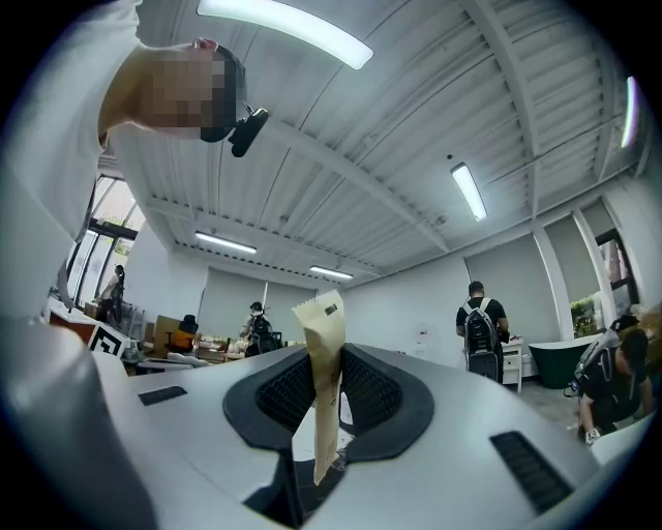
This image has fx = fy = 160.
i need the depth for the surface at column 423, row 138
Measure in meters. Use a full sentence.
The camera is separated from the surface at column 423, row 138 by 1.185 m.
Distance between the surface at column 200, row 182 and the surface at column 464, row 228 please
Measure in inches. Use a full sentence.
The distance of the surface at column 200, row 182 from the surface at column 464, row 228 is about 175.9 in.
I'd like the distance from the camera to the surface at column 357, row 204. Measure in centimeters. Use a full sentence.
In this image, the depth of the surface at column 357, row 204 is roughly 215.2 cm.
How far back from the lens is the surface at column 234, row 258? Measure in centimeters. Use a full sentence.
The z-distance from the camera to the surface at column 234, row 258 is 389.1 cm.
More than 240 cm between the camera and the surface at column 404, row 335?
Yes
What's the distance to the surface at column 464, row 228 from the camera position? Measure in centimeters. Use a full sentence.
Looking through the camera, the surface at column 464, row 228 is about 241.0 cm away.
